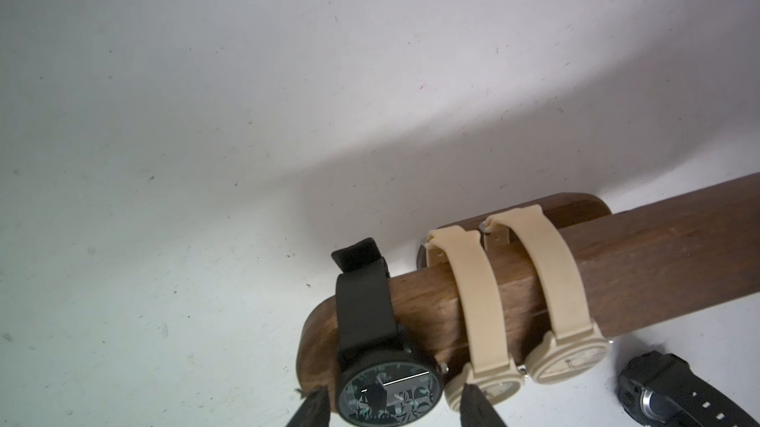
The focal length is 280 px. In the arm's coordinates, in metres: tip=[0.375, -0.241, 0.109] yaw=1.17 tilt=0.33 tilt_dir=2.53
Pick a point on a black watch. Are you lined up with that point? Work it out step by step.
Black watch: pixel (389, 396)
Where the gripper would land: (397, 392)
Offset right in the image ~ -0.002 m
Offset up in the image ~ -0.002 m
Image right, in the arm's axes = (cos(yaw), sin(yaw)) = (cos(1.17), sin(1.17)) = (0.390, 0.921)
Image up, in the arm's axes = (-sin(yaw), cos(yaw)) = (-0.921, 0.390)
Move = offset right * image right + offset up * image up = -0.002 * (0.390, 0.921) + (-0.002) * (-0.921, 0.390) = (0.001, -0.003) m
Target = tip + move = (0.375, -0.241) + (0.001, -0.003) = (0.376, -0.244) m
Length of the move = sqrt(0.001**2 + (-0.003)**2) = 0.003 m
Lined up (within 0.02 m)? 0.003 < 0.02, so yes
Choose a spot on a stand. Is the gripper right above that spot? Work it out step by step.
Stand: pixel (653, 262)
Where the gripper would land: (397, 392)
Offset right in the image ~ 0.105 m
Offset up in the image ~ 0.039 m
Image right, in the arm's axes = (cos(yaw), sin(yaw)) = (cos(1.17), sin(1.17)) = (0.390, 0.921)
Image up, in the arm's axes = (-sin(yaw), cos(yaw)) = (-0.921, 0.390)
Move = offset right * image right + offset up * image up = 0.105 * (0.390, 0.921) + 0.039 * (-0.921, 0.390) = (0.005, 0.112) m
Target = tip + move = (0.375, -0.241) + (0.005, 0.112) = (0.380, -0.129) m
Length of the move = sqrt(0.005**2 + 0.112**2) = 0.112 m
Lined up (within 0.02 m)? 0.112 >= 0.02, so no
